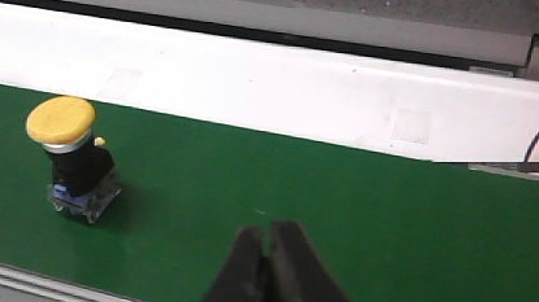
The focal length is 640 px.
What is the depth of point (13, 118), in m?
0.477
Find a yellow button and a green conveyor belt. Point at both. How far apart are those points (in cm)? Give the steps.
Yellow button: at (61, 121), depth ≈ 36.6 cm
Green conveyor belt: at (473, 270), depth ≈ 35.8 cm
Gap across the image ≈ 24.7 cm
Depth gap = 36.6 - 35.8 = 0.8 cm
Total distance = sqrt(gap across the image^2 + depth gap^2) = sqrt(24.7^2 + 0.8^2) = 24.7 cm
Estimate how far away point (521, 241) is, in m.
0.371
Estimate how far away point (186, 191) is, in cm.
41.3
